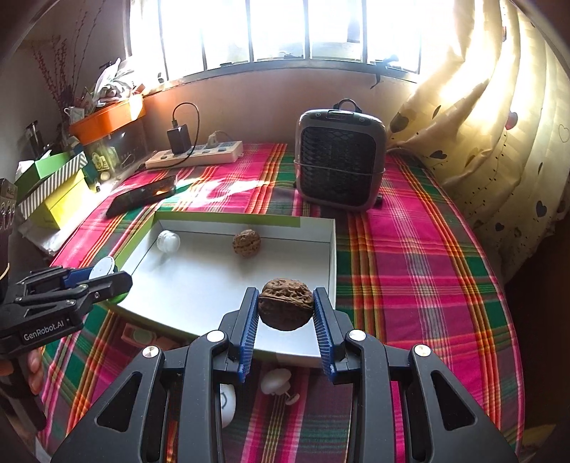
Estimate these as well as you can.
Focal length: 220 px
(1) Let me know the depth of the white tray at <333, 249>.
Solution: about 8.1 inches
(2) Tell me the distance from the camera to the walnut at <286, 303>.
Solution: about 4.2 inches
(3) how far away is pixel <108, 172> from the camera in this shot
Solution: about 19.1 inches
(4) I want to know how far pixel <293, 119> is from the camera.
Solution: about 19.5 inches
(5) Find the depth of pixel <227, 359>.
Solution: about 2.8 inches
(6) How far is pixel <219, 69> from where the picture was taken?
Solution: about 17.0 inches
